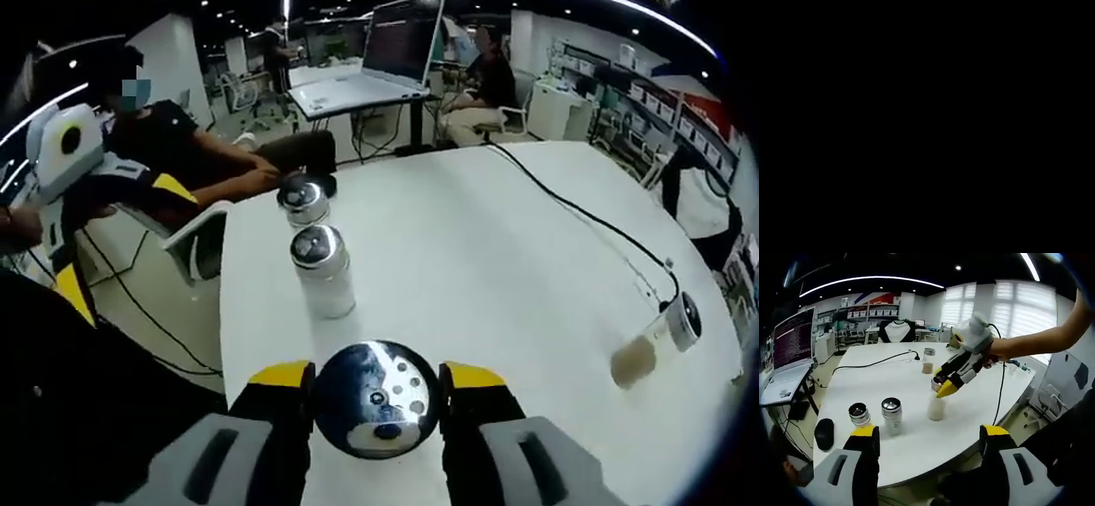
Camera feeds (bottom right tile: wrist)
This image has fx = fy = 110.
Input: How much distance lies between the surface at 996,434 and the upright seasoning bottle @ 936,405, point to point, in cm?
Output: Around 20.8 centimetres
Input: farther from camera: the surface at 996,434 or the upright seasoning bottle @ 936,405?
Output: The upright seasoning bottle @ 936,405
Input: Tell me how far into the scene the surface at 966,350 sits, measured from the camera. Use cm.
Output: Around 26.3 centimetres
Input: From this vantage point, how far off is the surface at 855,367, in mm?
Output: Around 521 millimetres
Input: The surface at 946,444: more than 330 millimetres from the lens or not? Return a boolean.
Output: False
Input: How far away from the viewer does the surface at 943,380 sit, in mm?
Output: Around 278 millimetres
